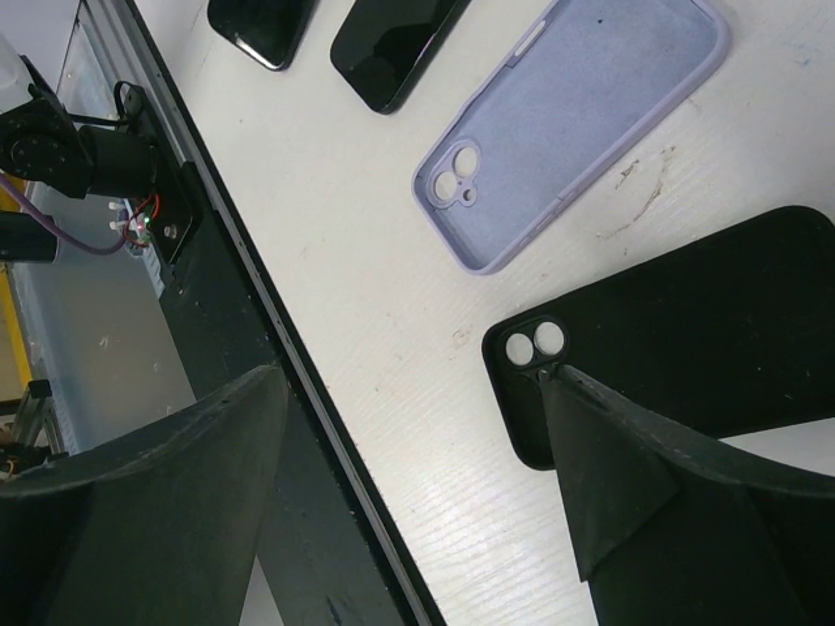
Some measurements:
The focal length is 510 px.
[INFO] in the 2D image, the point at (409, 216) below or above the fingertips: Above.
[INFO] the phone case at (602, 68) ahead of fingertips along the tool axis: 0.147 metres.
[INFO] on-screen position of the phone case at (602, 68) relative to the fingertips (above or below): Above.
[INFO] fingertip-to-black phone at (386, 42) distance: 0.233 metres.
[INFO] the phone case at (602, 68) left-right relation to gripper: Right.
